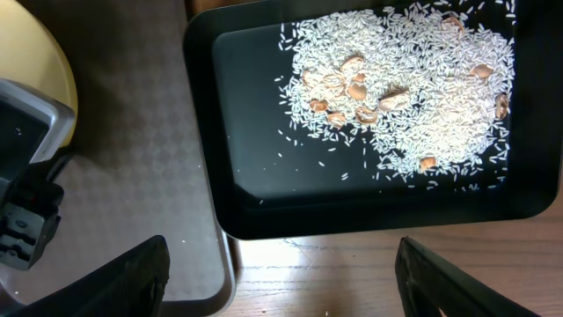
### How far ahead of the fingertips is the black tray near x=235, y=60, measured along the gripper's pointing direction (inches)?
7.5 in

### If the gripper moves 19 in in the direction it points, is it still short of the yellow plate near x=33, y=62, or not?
no

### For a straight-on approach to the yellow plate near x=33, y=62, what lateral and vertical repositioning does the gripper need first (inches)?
left: 8.9 in; up: 1.7 in

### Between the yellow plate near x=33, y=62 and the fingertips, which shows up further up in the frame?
the yellow plate near x=33, y=62

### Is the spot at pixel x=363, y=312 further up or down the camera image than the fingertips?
down

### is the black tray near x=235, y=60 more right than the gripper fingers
no

